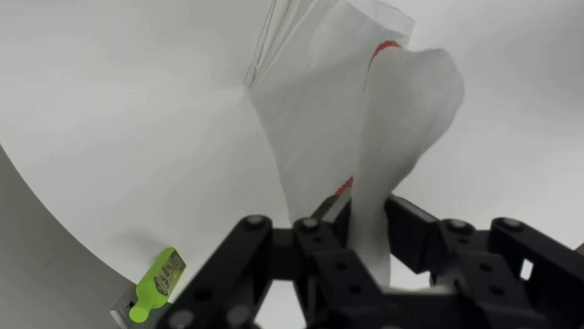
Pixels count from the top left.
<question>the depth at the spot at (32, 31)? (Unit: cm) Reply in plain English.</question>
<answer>From where the picture was taken, the spot at (32, 31) is about 46.8cm away.</answer>
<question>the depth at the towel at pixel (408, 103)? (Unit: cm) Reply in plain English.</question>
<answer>From where the picture was taken, the towel at pixel (408, 103) is about 14.5cm away.</answer>
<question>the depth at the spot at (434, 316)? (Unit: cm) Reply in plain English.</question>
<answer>From where the picture was taken, the spot at (434, 316) is about 8.4cm away.</answer>
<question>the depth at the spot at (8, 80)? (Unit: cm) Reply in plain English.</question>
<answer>From where the picture was taken, the spot at (8, 80) is about 49.1cm away.</answer>
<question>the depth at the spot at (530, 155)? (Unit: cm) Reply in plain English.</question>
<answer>From where the picture was taken, the spot at (530, 155) is about 44.0cm away.</answer>
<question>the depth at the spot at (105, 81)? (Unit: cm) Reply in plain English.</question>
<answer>From where the picture was taken, the spot at (105, 81) is about 47.4cm away.</answer>
